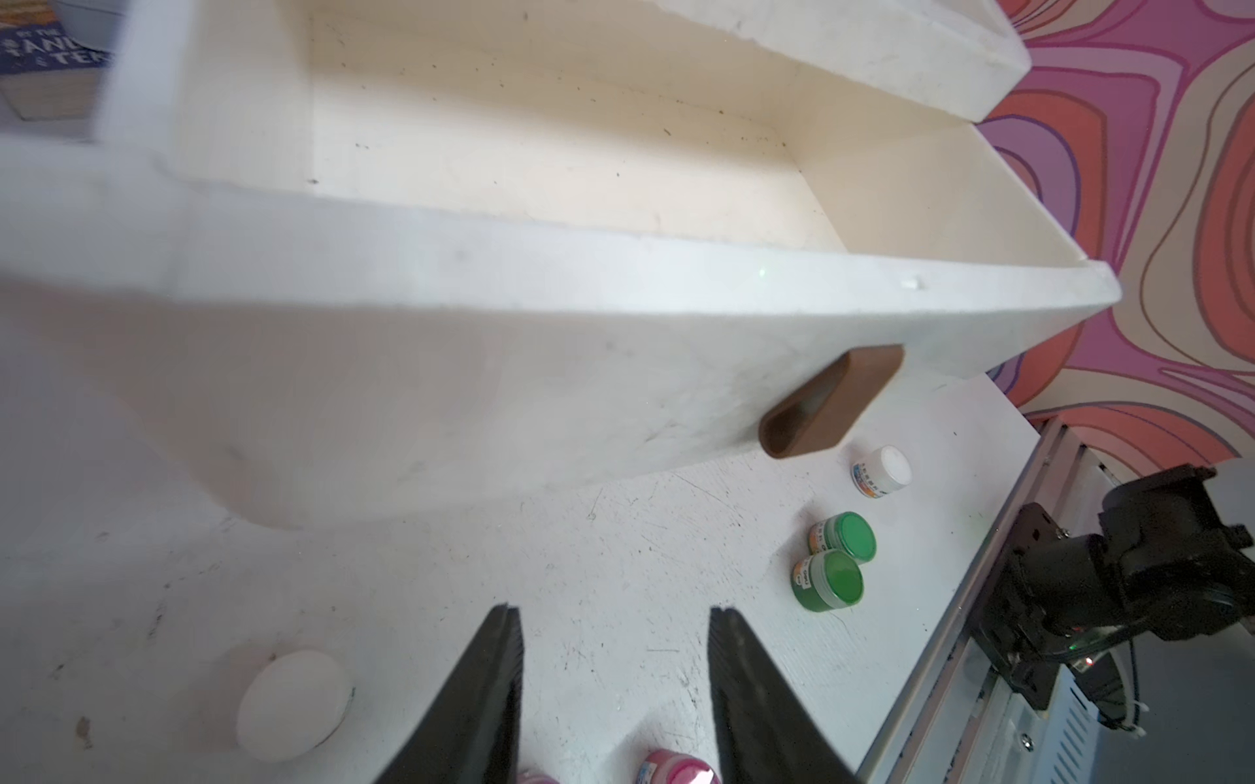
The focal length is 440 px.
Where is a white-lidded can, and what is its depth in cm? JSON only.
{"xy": [291, 706], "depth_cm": 18.5}
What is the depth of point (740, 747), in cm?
7.5
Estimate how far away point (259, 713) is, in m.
0.18
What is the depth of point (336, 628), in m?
0.20
